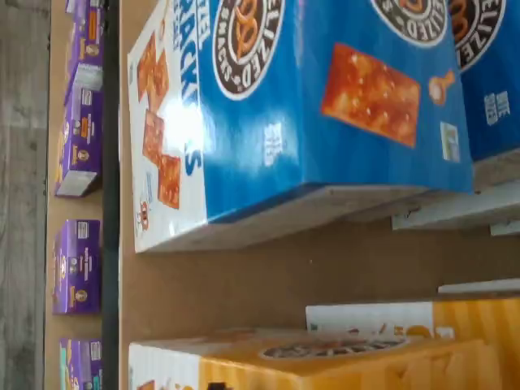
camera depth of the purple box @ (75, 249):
730mm
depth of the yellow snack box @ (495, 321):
226mm
